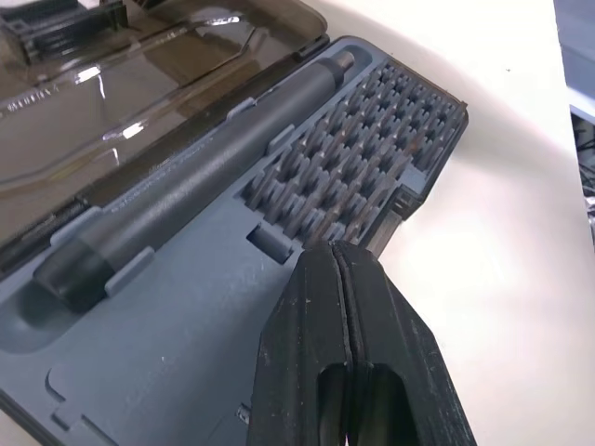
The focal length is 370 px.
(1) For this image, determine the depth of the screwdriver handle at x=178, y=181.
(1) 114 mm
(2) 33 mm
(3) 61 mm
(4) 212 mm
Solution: 1
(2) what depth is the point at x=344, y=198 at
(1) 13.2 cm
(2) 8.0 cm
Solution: 1
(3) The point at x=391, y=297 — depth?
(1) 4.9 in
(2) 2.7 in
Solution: 2
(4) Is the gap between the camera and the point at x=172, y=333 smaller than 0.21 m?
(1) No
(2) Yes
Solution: 2
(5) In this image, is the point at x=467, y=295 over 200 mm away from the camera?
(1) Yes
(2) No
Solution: 2
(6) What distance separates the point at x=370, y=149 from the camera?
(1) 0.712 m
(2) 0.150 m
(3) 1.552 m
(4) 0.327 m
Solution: 2
